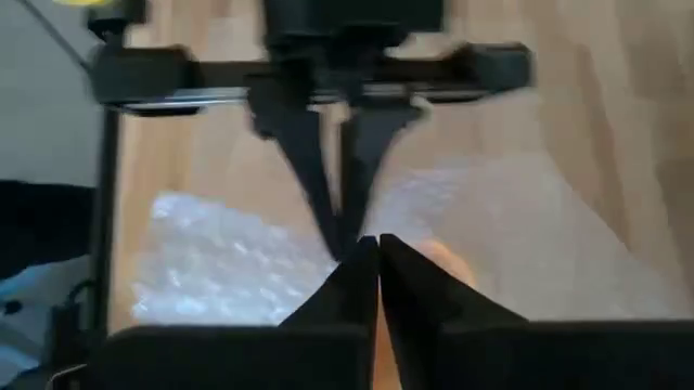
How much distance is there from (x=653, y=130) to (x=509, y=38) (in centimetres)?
14.7

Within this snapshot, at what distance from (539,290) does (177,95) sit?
283mm

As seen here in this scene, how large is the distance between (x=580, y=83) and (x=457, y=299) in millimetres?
332

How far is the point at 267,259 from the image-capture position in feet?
0.94

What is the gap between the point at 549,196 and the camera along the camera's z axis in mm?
291

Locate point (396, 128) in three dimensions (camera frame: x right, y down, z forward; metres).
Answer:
(0.023, -0.030, 0.157)

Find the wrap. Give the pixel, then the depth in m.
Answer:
[228, 265], 0.285 m

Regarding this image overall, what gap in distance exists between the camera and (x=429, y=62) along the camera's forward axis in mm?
172

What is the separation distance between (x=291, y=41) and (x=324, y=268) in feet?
0.61

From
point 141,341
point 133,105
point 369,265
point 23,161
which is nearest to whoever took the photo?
point 141,341

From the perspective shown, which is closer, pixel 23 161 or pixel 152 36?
pixel 152 36

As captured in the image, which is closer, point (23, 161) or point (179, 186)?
point (179, 186)

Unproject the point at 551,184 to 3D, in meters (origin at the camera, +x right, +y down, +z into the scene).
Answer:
(0.173, -0.010, 0.293)

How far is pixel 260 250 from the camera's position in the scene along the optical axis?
287 millimetres

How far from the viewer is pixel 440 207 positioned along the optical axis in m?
0.29

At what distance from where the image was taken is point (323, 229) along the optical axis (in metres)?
0.17

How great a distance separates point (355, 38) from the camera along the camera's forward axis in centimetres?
13.8

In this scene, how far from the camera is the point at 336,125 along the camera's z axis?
307 millimetres
